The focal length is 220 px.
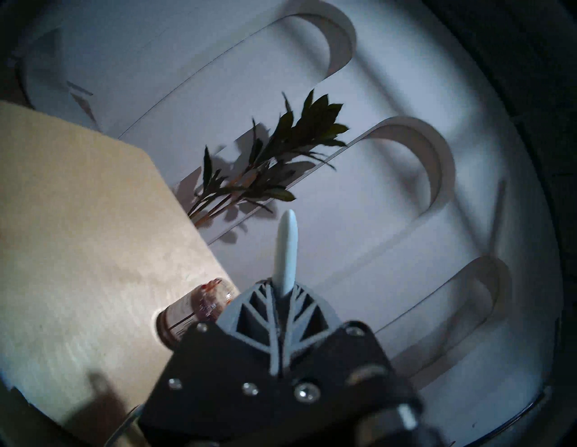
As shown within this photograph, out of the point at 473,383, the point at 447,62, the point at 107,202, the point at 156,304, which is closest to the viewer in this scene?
the point at 156,304

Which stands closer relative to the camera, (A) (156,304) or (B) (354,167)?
(A) (156,304)

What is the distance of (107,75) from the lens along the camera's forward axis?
1.586m

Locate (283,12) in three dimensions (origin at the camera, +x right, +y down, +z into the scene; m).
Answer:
(0.004, -1.816, 1.617)

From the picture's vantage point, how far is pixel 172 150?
5.835ft

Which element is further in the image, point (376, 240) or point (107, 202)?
point (376, 240)

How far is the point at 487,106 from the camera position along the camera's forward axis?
1.463 m

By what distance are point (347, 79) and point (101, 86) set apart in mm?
2131

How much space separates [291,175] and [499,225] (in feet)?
5.776

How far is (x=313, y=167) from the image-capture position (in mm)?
1561

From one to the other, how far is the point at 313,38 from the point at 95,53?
2075mm

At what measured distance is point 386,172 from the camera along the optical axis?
5.667 feet

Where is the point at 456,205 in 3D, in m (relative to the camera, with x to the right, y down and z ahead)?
(1.319, -0.125, 1.521)

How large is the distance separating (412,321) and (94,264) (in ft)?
7.275

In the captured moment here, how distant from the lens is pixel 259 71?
1719mm

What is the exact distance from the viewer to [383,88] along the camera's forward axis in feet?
4.925

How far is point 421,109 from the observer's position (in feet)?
4.912

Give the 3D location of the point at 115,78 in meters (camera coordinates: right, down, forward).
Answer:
(-1.487, -1.266, 1.595)

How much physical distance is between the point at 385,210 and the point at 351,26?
1.532 metres

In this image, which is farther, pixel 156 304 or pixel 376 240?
pixel 376 240

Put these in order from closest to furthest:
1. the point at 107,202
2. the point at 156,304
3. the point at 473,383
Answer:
1. the point at 156,304
2. the point at 107,202
3. the point at 473,383

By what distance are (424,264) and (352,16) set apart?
2.045m

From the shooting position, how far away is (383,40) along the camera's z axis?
1479mm
